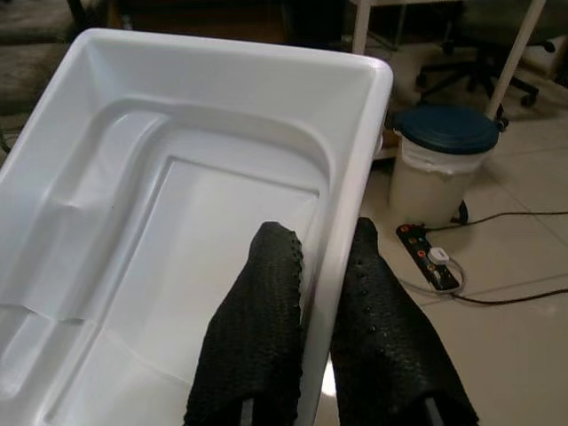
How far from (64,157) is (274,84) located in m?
0.081

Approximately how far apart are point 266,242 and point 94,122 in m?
0.097

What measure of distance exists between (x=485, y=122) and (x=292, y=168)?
3.379 ft

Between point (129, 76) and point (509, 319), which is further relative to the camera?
point (509, 319)

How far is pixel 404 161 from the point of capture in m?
1.011

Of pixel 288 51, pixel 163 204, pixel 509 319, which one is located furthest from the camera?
pixel 509 319

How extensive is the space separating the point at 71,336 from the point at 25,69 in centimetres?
120.1

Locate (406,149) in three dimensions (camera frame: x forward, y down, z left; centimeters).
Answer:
(98.4, -16.7, -33.4)

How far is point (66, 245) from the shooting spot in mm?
125

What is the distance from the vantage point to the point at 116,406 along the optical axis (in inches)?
4.58

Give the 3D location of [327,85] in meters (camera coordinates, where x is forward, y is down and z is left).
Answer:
(0.101, -0.035, -0.012)

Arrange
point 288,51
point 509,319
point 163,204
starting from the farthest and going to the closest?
point 509,319 → point 163,204 → point 288,51

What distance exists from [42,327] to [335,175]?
0.357ft

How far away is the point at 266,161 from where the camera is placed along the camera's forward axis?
0.125 meters

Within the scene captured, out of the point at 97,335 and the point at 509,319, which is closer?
the point at 97,335

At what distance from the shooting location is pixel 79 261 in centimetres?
12.5

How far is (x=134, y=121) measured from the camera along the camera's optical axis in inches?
5.30

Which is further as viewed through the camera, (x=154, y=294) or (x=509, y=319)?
(x=509, y=319)

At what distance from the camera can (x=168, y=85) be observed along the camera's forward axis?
4.90 inches

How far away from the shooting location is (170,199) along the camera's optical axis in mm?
133

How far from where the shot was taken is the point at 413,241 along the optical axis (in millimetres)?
1036

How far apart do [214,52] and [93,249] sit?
7.9 centimetres

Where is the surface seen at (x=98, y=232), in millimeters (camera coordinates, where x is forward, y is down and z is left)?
(127, 8, 66)
